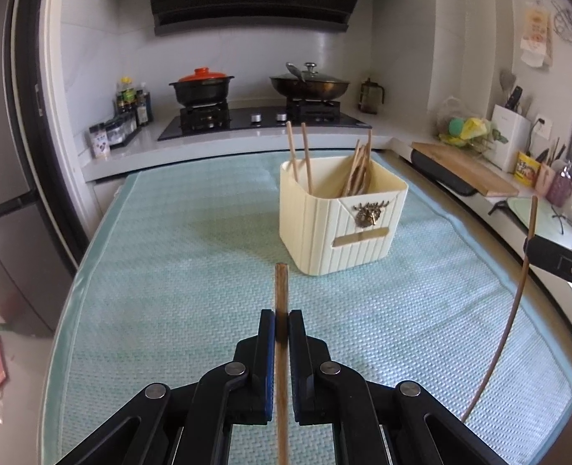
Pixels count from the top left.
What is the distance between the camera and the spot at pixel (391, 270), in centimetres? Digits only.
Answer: 38
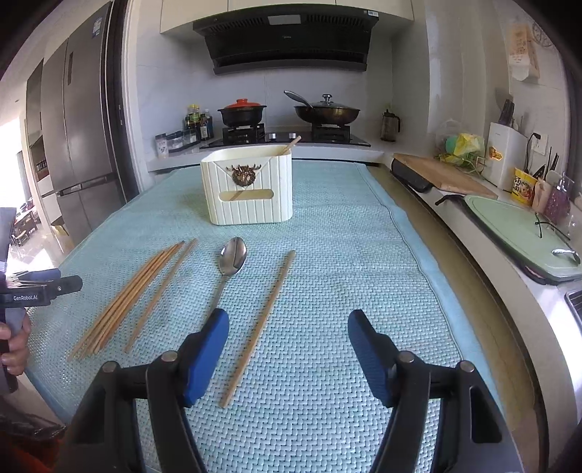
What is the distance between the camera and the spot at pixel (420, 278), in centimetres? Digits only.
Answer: 28
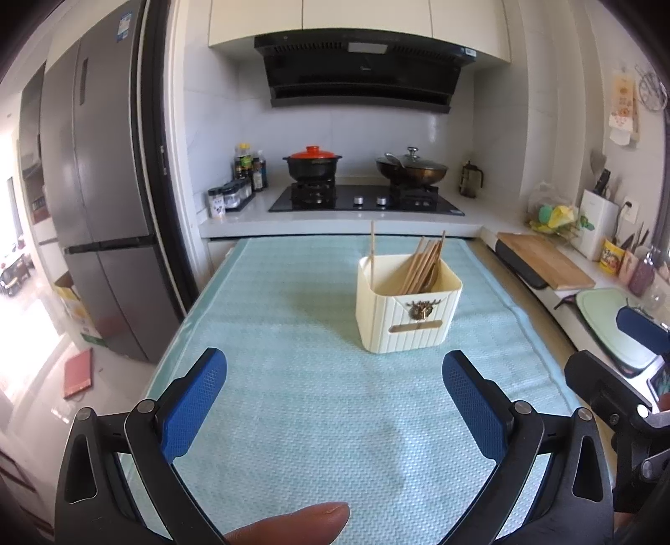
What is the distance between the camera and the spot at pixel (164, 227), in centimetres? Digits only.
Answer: 75
